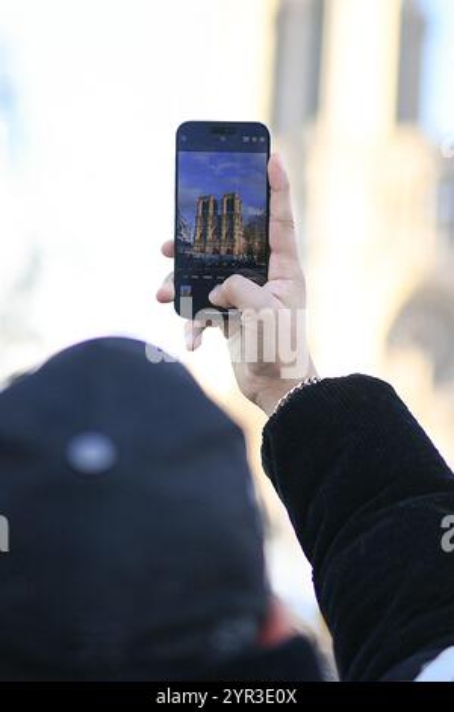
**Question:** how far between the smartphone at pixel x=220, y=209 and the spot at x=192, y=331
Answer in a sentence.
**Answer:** A straight line from the smartphone at pixel x=220, y=209 to the spot at x=192, y=331 would be 0.103 meters long.

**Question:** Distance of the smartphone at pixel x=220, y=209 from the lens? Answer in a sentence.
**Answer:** The smartphone at pixel x=220, y=209 sits 1.316 meters from the camera.

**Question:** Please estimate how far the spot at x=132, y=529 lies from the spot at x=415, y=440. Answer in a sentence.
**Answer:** The distance from the spot at x=132, y=529 to the spot at x=415, y=440 is 0.205 meters.

